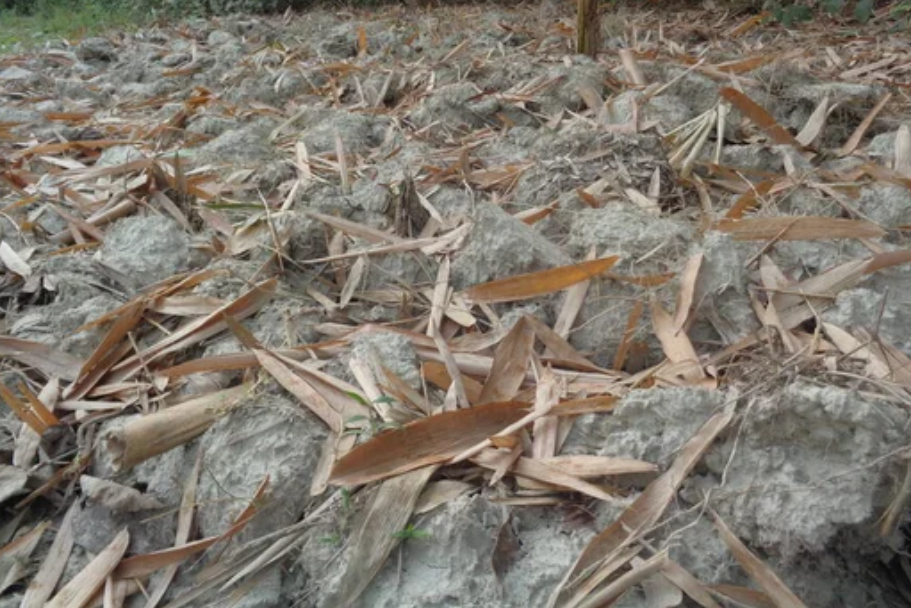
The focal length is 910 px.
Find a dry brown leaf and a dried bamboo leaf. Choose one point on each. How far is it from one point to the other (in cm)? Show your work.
Dry brown leaf: pixel (646, 505), depth ~ 61.5 cm
Dried bamboo leaf: pixel (425, 443), depth ~ 66.6 cm
Difference across the image ~ 15.5 cm
Depth difference = 66.6 - 61.5 = 5.1 cm
Total distance = sqrt(difference across the image**2 + depth difference**2) = sqrt(15.5**2 + 5.1**2) = 16.3 cm
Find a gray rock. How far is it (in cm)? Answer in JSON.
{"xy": [806, 468], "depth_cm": 61.6}
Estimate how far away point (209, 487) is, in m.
0.681
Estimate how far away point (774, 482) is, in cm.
60.9
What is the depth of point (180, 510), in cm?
67.4
